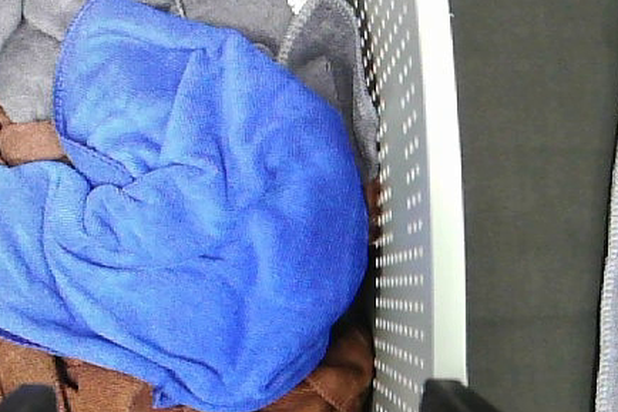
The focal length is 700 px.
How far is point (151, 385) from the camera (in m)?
0.339
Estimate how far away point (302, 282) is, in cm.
33.8
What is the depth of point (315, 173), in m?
0.331
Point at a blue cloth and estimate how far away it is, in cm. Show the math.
Location: (191, 261)
Edges: (58, 352), (220, 28)
Apparent size = √((220 − 58)² + (352 − 28)²) = 362 px
Actual size ≈ 17.1 cm
Distance from the camera = focal length × actual size ÷ apparent size = 700 × 17.1 ÷ 362 = 33.1 cm
